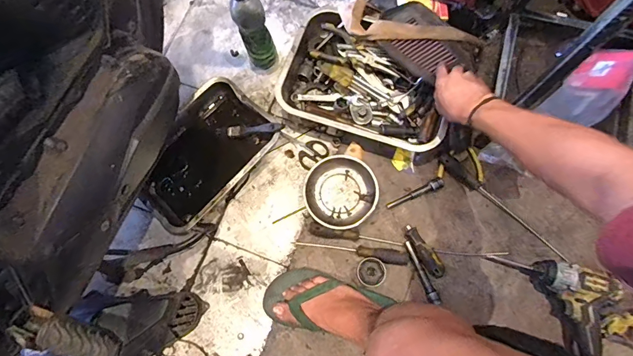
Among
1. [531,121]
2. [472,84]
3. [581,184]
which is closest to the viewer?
[581,184]

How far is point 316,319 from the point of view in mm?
638

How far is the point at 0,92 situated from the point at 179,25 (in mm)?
570

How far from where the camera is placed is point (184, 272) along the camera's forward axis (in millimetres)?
763

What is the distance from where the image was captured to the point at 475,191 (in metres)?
0.746

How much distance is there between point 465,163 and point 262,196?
0.431 metres

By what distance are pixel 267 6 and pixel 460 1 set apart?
447mm

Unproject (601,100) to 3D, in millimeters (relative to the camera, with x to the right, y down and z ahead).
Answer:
(520, -142, 665)

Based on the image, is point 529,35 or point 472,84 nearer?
point 472,84

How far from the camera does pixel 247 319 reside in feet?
2.381

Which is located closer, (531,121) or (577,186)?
(577,186)

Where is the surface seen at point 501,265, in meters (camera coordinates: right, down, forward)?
(0.358, 0.170, 0.705)

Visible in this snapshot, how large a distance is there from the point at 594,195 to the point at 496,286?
375 mm

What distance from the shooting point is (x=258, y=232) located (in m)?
0.768

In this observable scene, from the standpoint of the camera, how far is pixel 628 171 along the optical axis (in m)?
0.357

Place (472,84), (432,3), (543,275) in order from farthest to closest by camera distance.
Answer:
(432,3), (543,275), (472,84)

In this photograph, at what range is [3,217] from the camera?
40.7 centimetres

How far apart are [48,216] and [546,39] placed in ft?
3.100

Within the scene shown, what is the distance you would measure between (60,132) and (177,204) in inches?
13.87

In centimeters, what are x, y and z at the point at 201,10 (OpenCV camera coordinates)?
(-28.3, -41.4, 91.0)

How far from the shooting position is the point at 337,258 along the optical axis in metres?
0.731

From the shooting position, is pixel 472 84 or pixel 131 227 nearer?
pixel 472 84

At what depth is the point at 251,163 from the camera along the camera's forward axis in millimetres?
751
